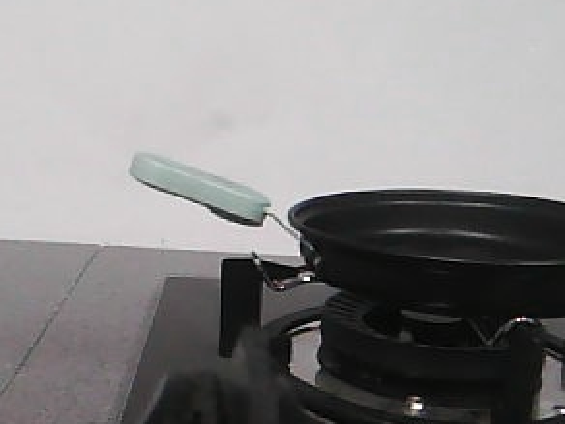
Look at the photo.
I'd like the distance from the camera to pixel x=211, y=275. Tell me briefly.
About 67.3 cm from the camera.

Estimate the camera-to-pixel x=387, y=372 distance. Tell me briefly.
Around 43.6 cm.

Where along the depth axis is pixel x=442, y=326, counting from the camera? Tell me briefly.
43.5 cm or so.

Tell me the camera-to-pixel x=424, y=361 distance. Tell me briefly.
I'd say 42.8 cm.

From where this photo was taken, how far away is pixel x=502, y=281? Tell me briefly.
37.9 cm.

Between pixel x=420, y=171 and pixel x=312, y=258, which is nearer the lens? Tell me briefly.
Looks like pixel x=312, y=258.

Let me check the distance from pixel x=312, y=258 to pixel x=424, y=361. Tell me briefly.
Estimated: 6.8 cm.

